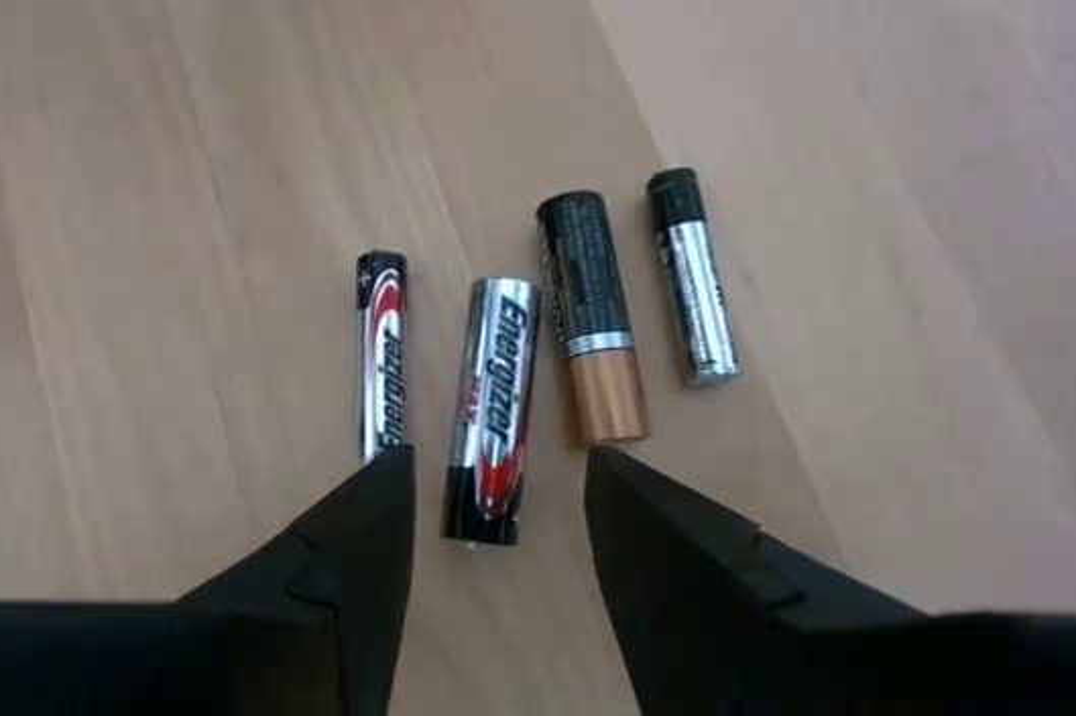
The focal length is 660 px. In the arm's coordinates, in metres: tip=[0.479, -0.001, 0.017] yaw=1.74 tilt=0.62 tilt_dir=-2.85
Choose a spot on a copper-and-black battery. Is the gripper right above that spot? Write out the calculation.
Copper-and-black battery: at (590, 312)
Where the gripper would land: (506, 468)
Error right in the image ~ 0.016 m
Error up in the image ~ 0.029 m
Image right, in the arm's axes = (cos(yaw), sin(yaw)) = (cos(1.74), sin(1.74)) = (-0.168, 0.986)
Image up, in the arm's axes = (-sin(yaw), cos(yaw)) = (-0.986, -0.168)
Move = error right * image right + error up * image up = 0.016 * (-0.168, 0.986) + 0.029 * (-0.986, -0.168) = (-0.031, 0.011) m
Target = tip + move = (0.479, -0.001) + (-0.031, 0.011) = (0.448, 0.010) m
Distance to move = sqrt((-0.031)**2 + 0.011**2) = 0.033 m
Lined up (within 0.02 m)? 0.033 >= 0.02, so no
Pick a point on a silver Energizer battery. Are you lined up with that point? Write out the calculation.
Silver Energizer battery: at (708, 348)
Where the gripper would land: (506, 468)
Error right in the image ~ 0.038 m
Error up in the image ~ 0.022 m
Image right, in the arm's axes = (cos(yaw), sin(yaw)) = (cos(1.74), sin(1.74)) = (-0.168, 0.986)
Image up, in the arm's axes = (-sin(yaw), cos(yaw)) = (-0.986, -0.168)
Move = error right * image right + error up * image up = 0.038 * (-0.168, 0.986) + 0.022 * (-0.986, -0.168) = (-0.028, 0.034) m
Target = tip + move = (0.479, -0.001) + (-0.028, 0.034) = (0.451, 0.033) m
Distance to move = sqrt((-0.028)**2 + 0.034**2) = 0.044 m
Lined up (within 0.02 m)? 0.044 >= 0.02, so no
